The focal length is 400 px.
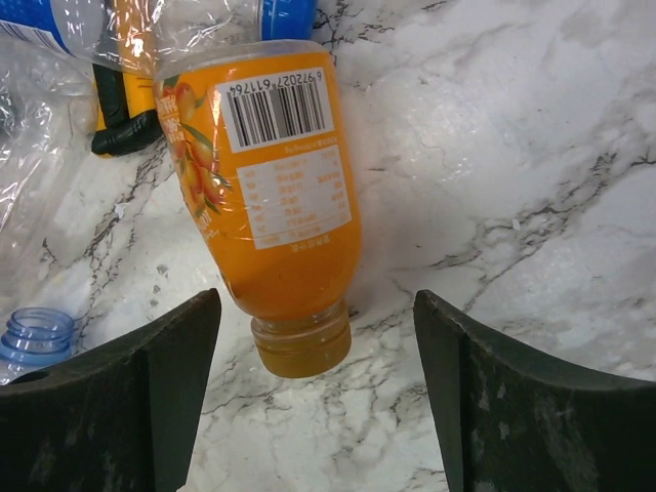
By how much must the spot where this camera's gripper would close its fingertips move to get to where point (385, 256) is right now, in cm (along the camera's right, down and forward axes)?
(3.0, -1.6, 3.1)

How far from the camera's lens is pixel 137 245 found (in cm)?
20.7

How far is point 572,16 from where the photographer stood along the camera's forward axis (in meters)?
0.152

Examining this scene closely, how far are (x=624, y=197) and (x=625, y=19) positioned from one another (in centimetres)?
6.6

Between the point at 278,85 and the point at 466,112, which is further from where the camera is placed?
the point at 466,112

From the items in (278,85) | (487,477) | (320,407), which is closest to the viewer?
(487,477)

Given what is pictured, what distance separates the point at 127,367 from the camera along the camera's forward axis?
0.278 ft

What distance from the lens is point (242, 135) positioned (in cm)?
11.7

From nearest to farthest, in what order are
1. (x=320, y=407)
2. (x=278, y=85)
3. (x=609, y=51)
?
(x=278, y=85) → (x=609, y=51) → (x=320, y=407)

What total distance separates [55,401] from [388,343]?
143mm

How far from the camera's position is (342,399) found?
195mm

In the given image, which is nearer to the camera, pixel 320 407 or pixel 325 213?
pixel 325 213

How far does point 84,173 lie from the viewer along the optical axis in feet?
0.679

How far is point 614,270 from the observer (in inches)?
6.35

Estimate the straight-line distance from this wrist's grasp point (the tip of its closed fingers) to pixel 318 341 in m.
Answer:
0.016

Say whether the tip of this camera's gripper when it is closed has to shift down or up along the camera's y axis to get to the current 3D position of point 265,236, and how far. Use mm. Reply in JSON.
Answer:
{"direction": "up", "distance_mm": 23}

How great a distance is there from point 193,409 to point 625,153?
182 mm

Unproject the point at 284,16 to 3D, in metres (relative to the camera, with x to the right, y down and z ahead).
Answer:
(-0.018, -0.087, 0.149)

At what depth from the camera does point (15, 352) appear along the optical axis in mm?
196

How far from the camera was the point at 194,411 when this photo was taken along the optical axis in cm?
12.3

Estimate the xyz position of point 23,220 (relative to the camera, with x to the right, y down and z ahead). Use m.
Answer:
(-0.171, -0.016, 0.220)

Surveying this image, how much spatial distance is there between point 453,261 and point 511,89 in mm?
74

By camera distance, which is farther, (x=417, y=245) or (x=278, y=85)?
(x=417, y=245)

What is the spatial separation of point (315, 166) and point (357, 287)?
0.246 feet

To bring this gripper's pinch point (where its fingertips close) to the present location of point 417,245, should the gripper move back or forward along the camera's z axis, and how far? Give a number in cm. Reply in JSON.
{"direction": "forward", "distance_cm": 2.7}

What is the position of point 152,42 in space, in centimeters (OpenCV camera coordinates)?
(-8.1, -9.3, 17.9)
